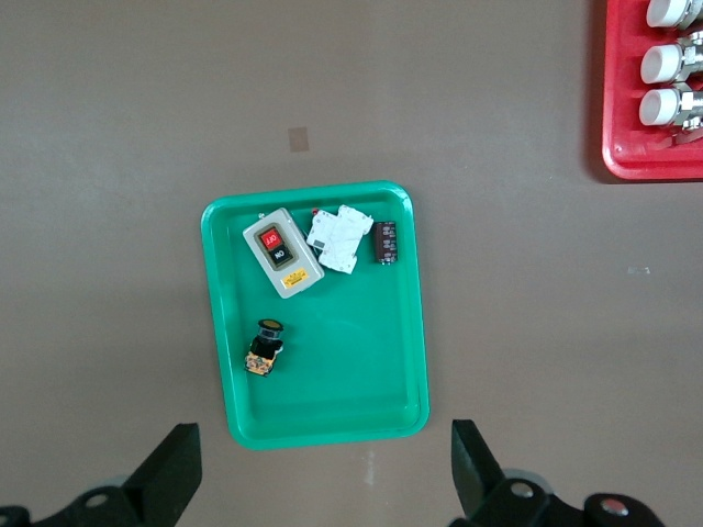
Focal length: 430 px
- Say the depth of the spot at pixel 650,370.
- 57.1 centimeters.
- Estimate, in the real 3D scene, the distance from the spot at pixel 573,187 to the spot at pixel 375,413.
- 39.4 centimeters.
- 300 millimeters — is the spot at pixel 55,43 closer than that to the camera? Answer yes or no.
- No.
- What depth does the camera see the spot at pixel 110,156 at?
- 54.0 centimeters.
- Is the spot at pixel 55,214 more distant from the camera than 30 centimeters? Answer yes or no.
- Yes.
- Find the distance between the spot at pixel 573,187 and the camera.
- 54.1 centimeters.
